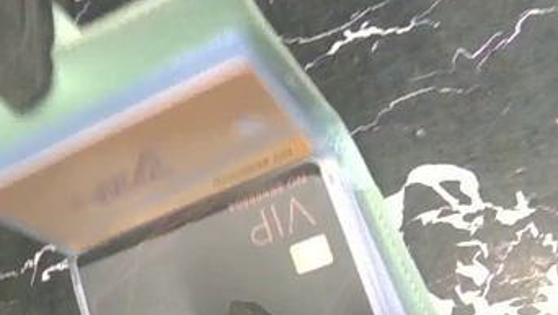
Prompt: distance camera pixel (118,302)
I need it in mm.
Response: about 222 mm

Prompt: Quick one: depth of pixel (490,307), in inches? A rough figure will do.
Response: about 9 in

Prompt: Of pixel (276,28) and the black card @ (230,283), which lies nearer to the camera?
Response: the black card @ (230,283)

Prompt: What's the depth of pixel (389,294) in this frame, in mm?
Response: about 210 mm

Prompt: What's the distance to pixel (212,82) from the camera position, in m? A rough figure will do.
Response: about 0.17 m

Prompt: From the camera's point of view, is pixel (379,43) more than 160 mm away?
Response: yes

